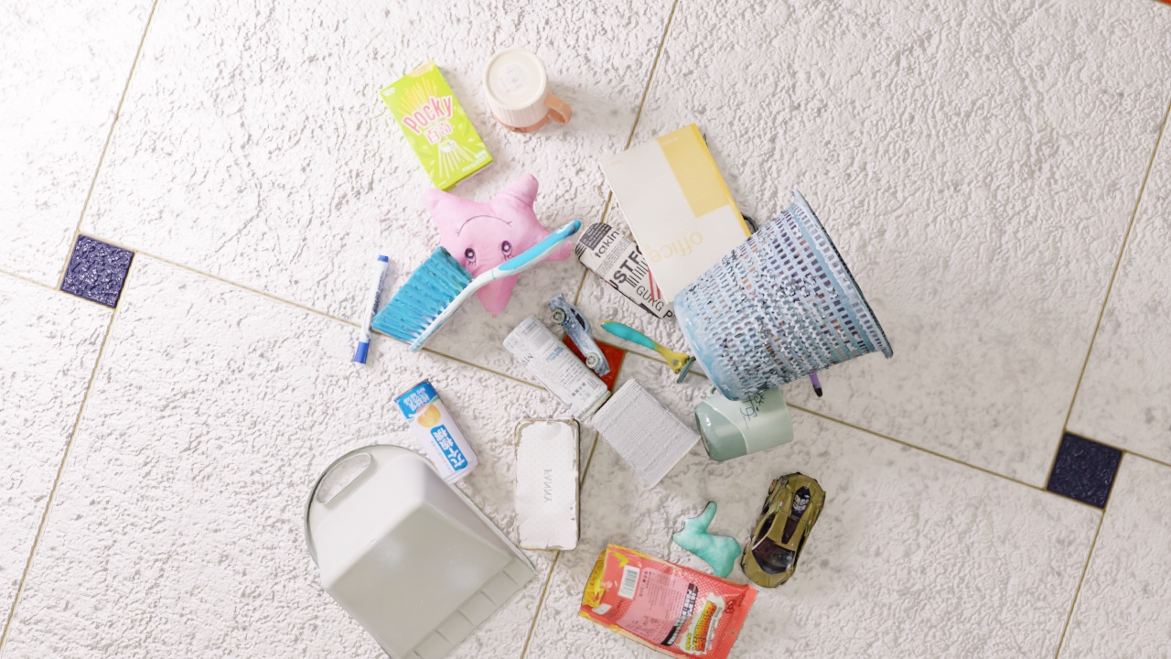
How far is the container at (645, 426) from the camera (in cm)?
106.7
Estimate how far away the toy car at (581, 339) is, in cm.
108.5
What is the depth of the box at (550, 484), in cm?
108.1
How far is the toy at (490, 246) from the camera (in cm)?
107.6
